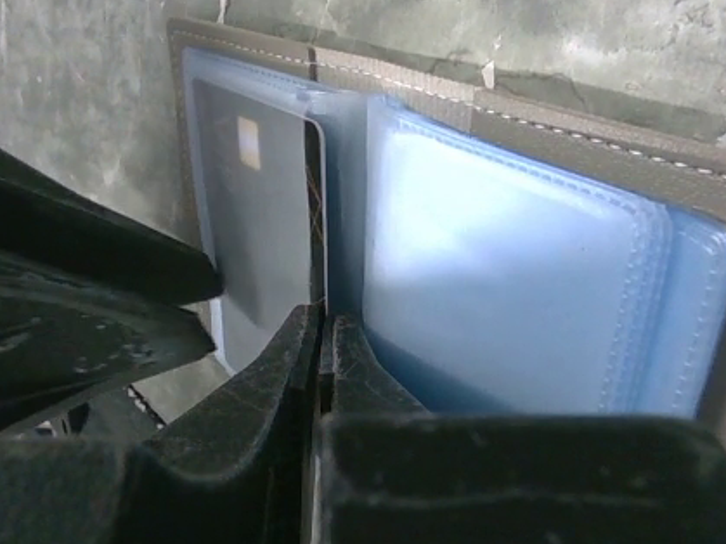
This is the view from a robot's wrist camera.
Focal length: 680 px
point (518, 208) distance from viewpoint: 10 cm
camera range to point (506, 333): 11 cm
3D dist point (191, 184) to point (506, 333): 12 cm
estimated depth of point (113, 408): 32 cm
